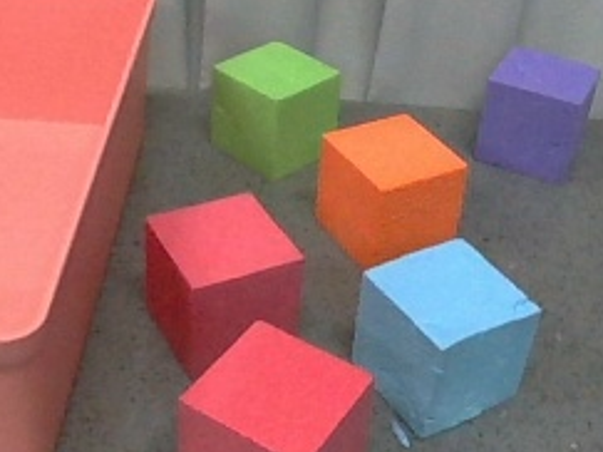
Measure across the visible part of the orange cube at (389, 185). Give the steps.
True size ≈ 9.4 cm
Edge pixels: (316, 210), (465, 161)
Apparent size = √((465 − 316)² + (210 − 161)²) = 157 px
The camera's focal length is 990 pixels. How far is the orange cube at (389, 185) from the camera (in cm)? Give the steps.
Depth = focal length × true size ÷ apparent size = 990 × 9.4 ÷ 157 = 59.3 cm
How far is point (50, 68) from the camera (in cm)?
66.2
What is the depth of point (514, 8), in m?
0.685
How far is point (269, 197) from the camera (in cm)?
62.6
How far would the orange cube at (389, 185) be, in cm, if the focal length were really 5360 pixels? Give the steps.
Depth = focal length × true size ÷ apparent size = 5360 × 9.4 ÷ 157 = 320.9 cm
